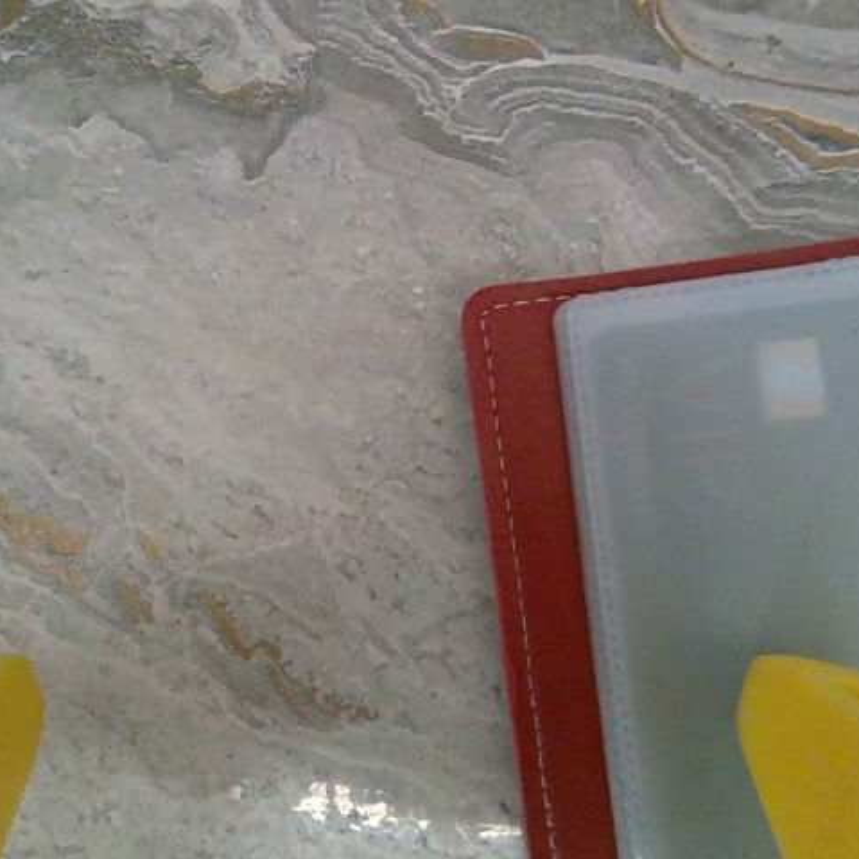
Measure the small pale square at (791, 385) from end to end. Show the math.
Actual size ≈ 1.2 cm
Endpoints: (787, 339), (795, 419)
Size in the image = √((795 − 787)² + (419 − 339)²) = 80 px
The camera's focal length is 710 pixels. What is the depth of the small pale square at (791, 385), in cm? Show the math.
Depth = focal length × actual size ÷ size in the image = 710 × 1.2 ÷ 80 = 10.7 cm
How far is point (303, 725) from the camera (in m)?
0.112
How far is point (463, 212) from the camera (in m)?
0.111
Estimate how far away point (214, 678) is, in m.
0.114
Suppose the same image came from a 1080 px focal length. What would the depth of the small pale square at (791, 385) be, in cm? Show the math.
Depth = focal length × actual size ÷ size in the image = 1080 × 1.2 ÷ 80 = 16.2 cm
